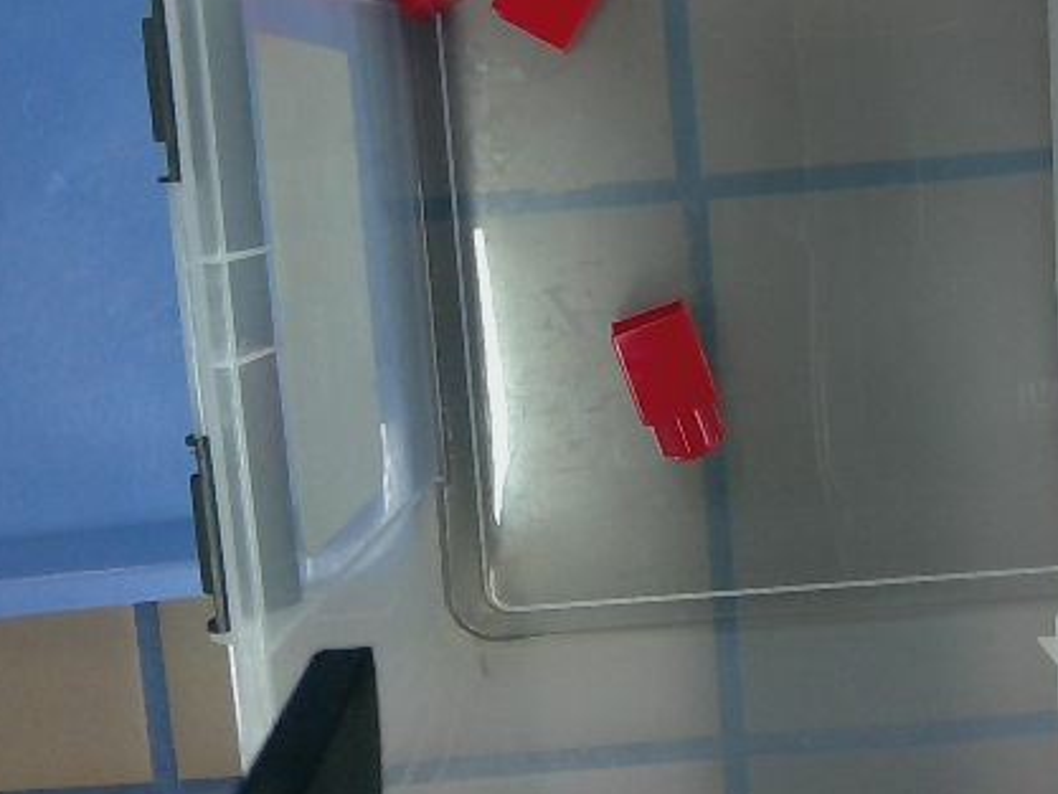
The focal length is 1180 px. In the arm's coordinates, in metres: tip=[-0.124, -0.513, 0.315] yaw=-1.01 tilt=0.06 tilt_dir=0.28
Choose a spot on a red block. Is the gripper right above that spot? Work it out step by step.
Red block: pixel (663, 361)
Spot straight below the gripper: (665, 361)
Offset right in the picture ~ 0.000 m
Offset up in the picture ~ 0.000 m
Picture right, in the arm's axes = (cos(yaw), sin(yaw)) = (cos(-1.01), sin(-1.01)) = (0.532, -0.847)
Picture up, in the arm's axes = (-sin(yaw), cos(yaw)) = (0.847, 0.532)
Move = offset right * picture right + offset up * picture up = 0.000 * (0.532, -0.847) + 0.000 * (0.847, 0.532) = (0.000, 0.000) m
Target = tip + move = (-0.124, -0.513) + (0.000, 0.000) = (-0.124, -0.513) m
Length of the move = sqrt(0.000**2 + 0.000**2) = 0.000 m
Lined up (within 0.02 m)? 0.000 < 0.02, so yes
